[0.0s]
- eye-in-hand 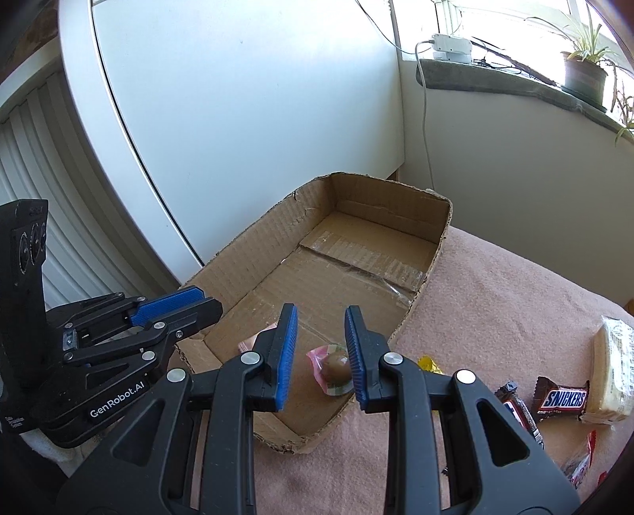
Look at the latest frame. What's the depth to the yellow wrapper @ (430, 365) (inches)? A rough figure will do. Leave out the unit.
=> 7
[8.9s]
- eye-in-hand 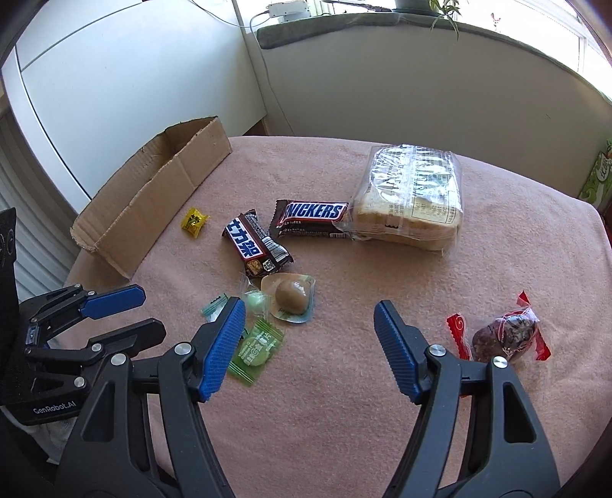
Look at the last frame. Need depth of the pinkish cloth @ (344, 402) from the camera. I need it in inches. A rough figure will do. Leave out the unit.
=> 5
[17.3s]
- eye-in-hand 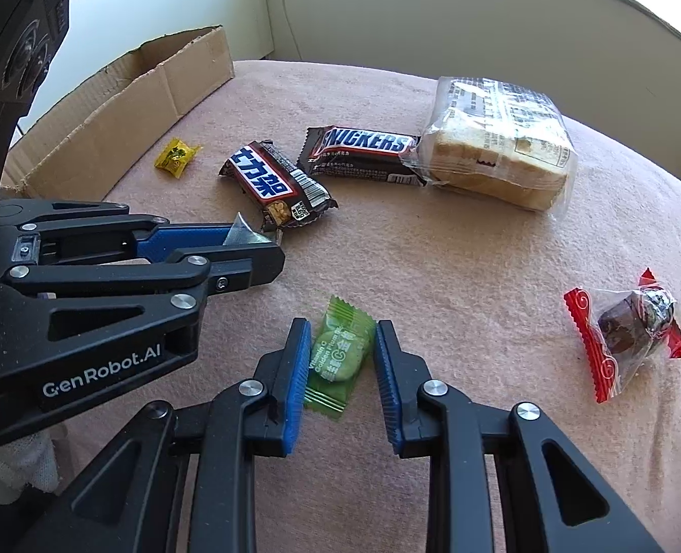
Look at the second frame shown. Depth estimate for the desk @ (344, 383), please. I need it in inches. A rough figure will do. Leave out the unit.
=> 5
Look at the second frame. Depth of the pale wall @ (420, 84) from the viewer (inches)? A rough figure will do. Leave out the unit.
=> 18
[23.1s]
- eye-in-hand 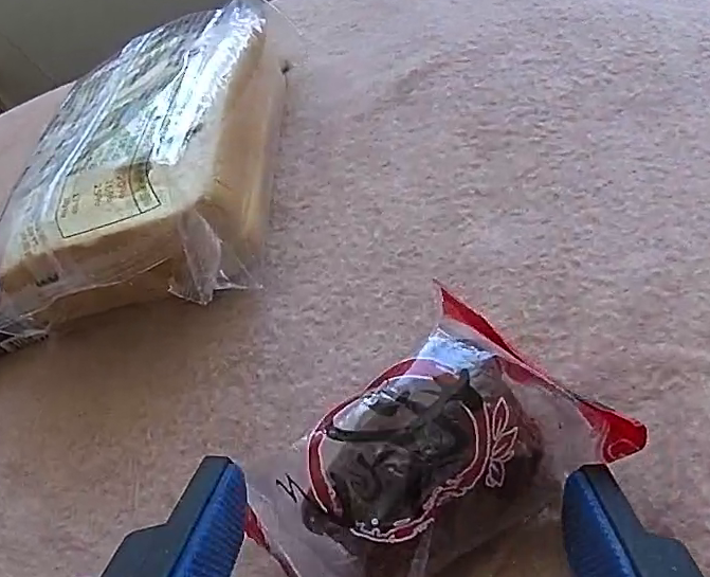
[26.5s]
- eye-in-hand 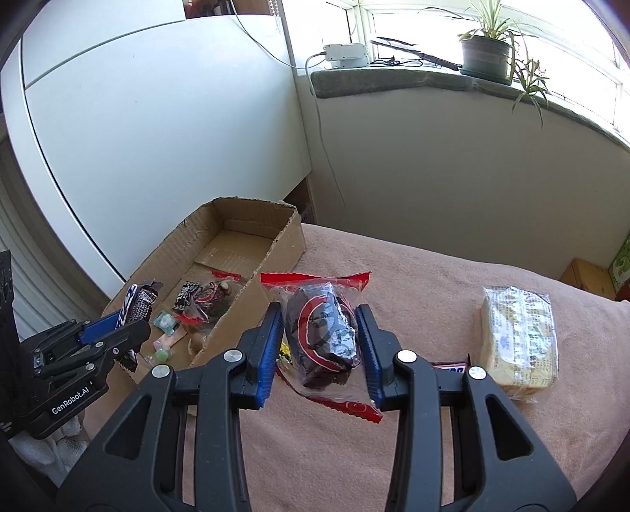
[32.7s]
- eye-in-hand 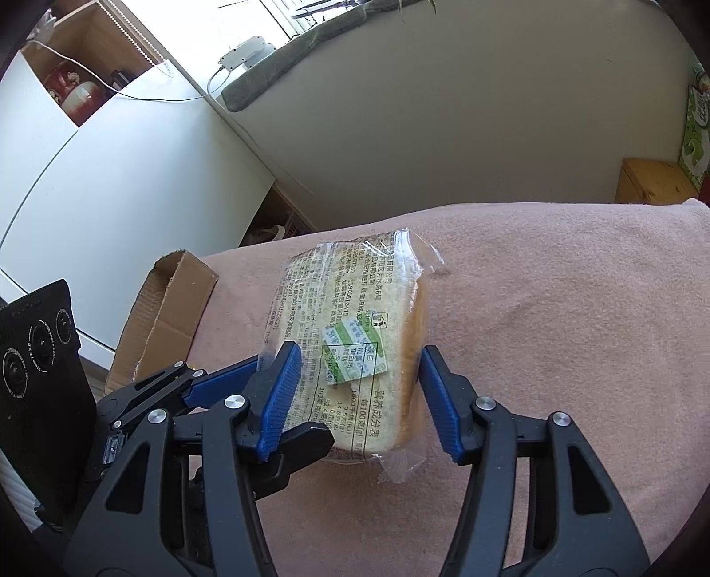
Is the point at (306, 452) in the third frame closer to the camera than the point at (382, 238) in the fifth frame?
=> Yes
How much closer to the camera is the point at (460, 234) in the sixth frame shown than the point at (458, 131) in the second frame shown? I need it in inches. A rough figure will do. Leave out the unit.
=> 12
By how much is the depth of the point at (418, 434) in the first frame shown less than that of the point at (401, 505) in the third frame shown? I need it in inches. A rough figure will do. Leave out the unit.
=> 2
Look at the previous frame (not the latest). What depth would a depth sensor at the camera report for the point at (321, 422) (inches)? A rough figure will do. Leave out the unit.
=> 7
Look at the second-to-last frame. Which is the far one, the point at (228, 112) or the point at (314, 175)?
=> point at (314, 175)
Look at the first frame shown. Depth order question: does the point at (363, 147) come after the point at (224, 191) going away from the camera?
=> Yes
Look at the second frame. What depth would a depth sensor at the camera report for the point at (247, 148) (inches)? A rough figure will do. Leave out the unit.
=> 13
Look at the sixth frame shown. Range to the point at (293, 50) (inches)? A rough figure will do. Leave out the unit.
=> 16
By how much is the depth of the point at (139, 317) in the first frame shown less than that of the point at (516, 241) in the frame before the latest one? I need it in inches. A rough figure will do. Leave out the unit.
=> 16
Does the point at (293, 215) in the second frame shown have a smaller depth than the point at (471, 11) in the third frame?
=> Yes
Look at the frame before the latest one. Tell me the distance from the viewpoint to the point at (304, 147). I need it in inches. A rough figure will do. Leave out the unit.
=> 28
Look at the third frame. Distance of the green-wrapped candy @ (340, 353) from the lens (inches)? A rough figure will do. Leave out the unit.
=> 5
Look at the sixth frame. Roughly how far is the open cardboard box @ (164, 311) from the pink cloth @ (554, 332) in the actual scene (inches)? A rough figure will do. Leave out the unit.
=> 15
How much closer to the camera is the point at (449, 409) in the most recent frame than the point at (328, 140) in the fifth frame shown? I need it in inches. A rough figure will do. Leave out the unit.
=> 23
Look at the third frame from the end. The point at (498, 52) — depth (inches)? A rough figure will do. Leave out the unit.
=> 8
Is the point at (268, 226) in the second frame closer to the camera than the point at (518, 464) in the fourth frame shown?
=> No
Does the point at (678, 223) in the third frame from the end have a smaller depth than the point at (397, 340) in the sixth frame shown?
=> No
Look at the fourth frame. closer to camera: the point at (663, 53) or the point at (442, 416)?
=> point at (442, 416)
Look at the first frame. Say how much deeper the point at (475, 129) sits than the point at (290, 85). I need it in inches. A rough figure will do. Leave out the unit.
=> 6
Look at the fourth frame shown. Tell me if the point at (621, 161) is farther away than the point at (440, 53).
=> No
